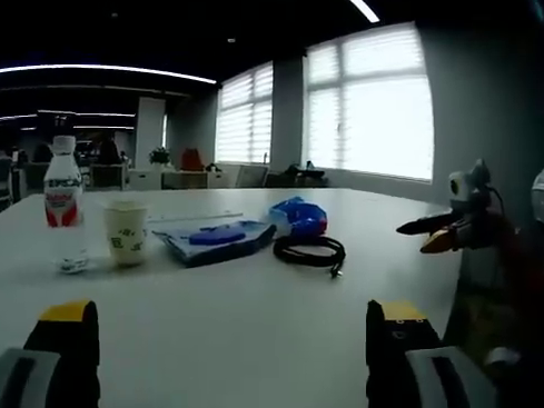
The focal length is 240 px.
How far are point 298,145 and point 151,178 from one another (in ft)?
6.99

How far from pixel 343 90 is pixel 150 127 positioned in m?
4.34

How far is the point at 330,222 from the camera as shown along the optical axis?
26.24 inches

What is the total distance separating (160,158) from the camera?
11.338 feet

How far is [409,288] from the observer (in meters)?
0.28

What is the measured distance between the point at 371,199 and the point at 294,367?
127.2cm

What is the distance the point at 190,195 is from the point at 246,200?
0.850 feet

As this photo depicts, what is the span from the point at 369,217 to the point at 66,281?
82.8 centimetres

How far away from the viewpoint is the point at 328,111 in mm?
2803

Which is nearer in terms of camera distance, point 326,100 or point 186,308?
point 186,308

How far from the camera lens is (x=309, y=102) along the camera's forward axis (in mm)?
3043

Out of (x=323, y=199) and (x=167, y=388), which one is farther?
(x=323, y=199)

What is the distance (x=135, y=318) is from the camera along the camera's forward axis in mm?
179

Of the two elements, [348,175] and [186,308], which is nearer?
[186,308]

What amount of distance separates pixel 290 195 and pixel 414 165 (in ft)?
5.09

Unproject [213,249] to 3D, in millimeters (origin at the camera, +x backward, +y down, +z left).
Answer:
(-348, 70, 89)

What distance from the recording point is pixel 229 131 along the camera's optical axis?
4512 mm

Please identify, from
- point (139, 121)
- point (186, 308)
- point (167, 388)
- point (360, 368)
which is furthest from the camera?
point (139, 121)

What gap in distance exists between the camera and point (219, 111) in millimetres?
4738

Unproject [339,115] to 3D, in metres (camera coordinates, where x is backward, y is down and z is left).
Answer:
(-2.680, -1.076, -0.862)

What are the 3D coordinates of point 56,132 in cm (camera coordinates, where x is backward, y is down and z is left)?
(-193.4, -89.2, 270.1)

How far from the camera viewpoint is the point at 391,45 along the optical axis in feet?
6.38

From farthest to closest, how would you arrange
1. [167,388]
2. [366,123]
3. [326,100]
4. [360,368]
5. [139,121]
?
[139,121]
[326,100]
[366,123]
[360,368]
[167,388]
